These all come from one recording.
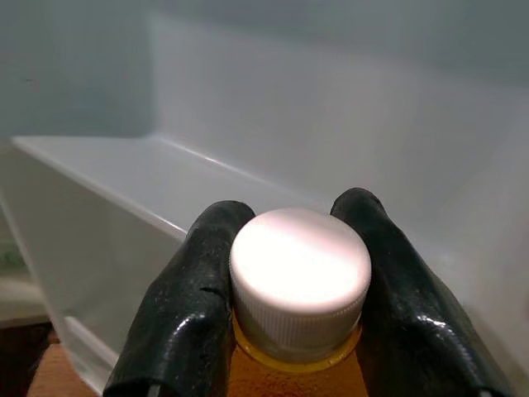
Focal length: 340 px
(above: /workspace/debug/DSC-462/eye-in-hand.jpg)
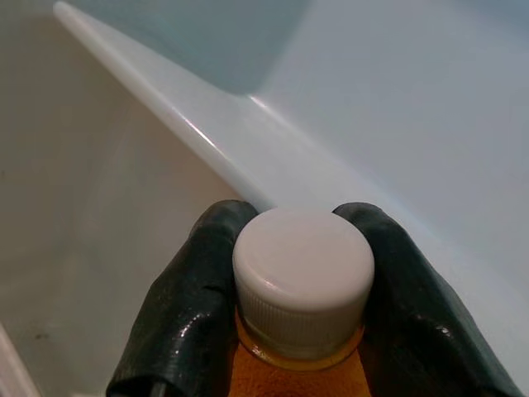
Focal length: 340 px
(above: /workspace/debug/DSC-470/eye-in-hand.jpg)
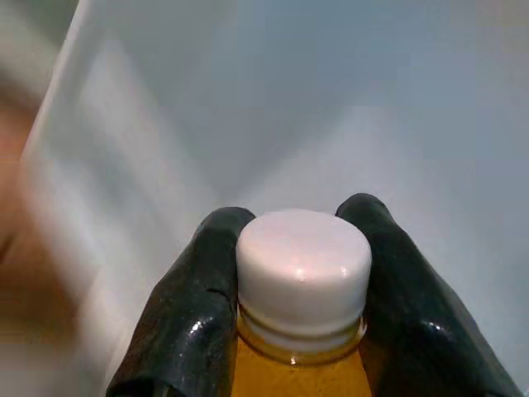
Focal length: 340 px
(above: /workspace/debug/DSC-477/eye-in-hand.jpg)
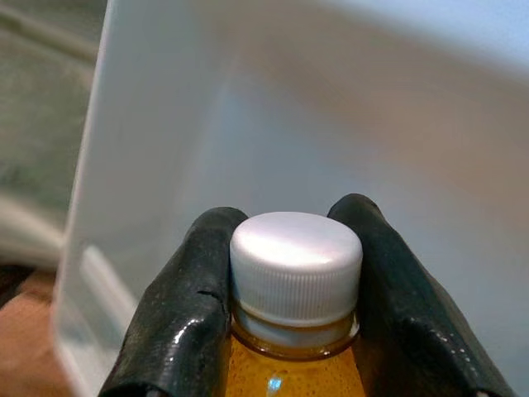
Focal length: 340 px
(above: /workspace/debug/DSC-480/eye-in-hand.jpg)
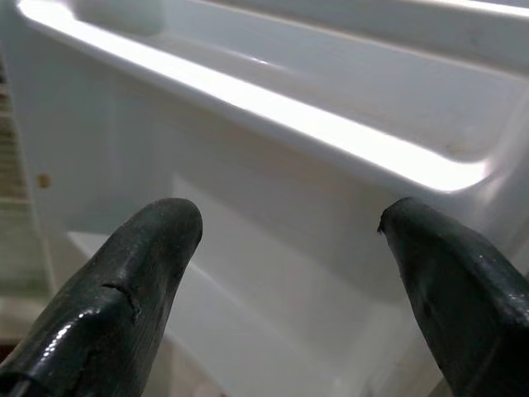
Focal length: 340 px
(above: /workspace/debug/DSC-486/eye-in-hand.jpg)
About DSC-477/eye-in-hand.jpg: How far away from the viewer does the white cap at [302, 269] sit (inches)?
2.3 inches
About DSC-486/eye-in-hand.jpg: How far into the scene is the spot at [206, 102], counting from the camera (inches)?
6.4 inches
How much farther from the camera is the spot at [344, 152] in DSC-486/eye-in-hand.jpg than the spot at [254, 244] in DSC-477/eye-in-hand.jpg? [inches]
2.3 inches
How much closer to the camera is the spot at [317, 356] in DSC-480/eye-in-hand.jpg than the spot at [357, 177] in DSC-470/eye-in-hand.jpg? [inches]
3.1 inches
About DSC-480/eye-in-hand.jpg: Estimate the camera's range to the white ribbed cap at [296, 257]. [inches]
2.5 inches
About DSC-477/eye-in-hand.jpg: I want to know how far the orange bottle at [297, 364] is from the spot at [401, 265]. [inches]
1.1 inches
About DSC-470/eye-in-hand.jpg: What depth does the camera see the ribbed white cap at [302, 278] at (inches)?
2.4 inches
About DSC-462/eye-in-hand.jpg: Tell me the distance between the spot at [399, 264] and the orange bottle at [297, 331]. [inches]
0.9 inches
